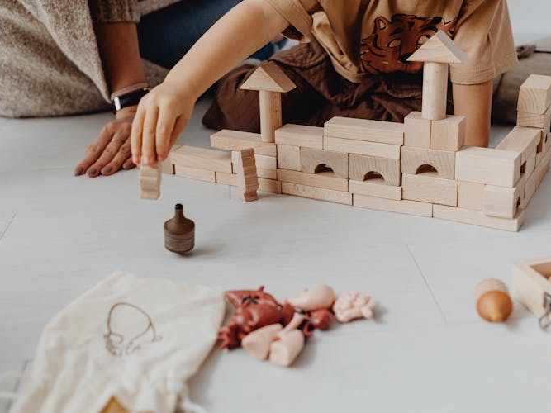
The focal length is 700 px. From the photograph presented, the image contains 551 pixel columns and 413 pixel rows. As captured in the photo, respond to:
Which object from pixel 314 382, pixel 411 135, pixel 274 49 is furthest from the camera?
pixel 274 49

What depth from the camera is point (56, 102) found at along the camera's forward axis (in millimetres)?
1606

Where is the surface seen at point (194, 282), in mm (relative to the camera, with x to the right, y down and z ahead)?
(-102, 95, 883)

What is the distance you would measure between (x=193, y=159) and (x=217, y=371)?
56 cm

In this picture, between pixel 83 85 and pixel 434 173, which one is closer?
pixel 434 173

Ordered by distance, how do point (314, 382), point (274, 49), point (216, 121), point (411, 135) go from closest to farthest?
1. point (314, 382)
2. point (411, 135)
3. point (216, 121)
4. point (274, 49)

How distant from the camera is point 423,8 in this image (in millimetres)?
1077

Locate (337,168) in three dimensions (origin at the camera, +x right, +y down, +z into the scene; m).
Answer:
(0.10, -0.06, 1.09)

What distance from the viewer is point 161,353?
2.35ft

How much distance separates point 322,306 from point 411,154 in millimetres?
323

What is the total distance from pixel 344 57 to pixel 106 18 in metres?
0.52

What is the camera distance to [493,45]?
1.10 metres

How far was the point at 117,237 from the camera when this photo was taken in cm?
102

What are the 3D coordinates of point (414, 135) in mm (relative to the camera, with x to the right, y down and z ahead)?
(200, -103, 1005)

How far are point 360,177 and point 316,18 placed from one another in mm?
298

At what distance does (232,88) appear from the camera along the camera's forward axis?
1.40 metres

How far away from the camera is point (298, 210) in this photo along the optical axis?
1086mm

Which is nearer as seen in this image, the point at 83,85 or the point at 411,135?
the point at 411,135

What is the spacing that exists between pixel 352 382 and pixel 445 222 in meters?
0.40

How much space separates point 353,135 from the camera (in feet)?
3.45

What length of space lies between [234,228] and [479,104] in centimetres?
44

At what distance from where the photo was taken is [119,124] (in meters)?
1.36

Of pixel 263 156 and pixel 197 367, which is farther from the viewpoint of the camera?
pixel 263 156
